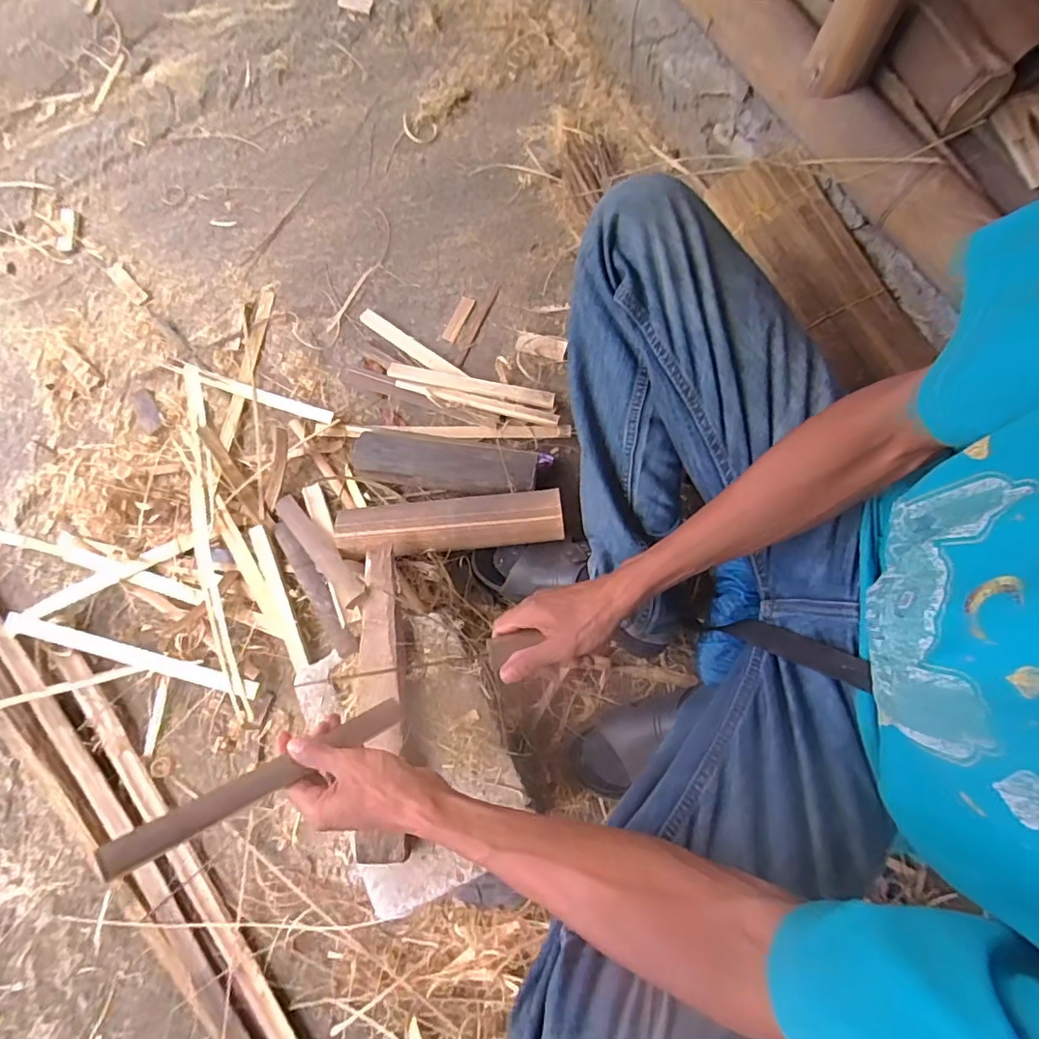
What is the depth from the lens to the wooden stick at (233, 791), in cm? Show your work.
Edge pixels: (97, 868), (400, 712)
Actual span parallel to the image plane ≈ 28.1 cm
Apparent span = √((400 − 97)² + (868 − 712)²) = 341 px
Focal length ≈ 540 px
Depth = focal length × actual span ÷ apparent span = 540 × 28.1 ÷ 341 = 44.5 cm
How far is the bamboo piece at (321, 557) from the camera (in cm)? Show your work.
Edge pixels: (283, 497), (358, 602)
Actual span parallel to the image plane ≈ 16.5 cm
Apparent span = √((358 − 283)² + (602 − 497)²) = 129 px
Depth = focal length × actual span ÷ apparent span = 540 × 16.5 ÷ 129 = 69.1 cm
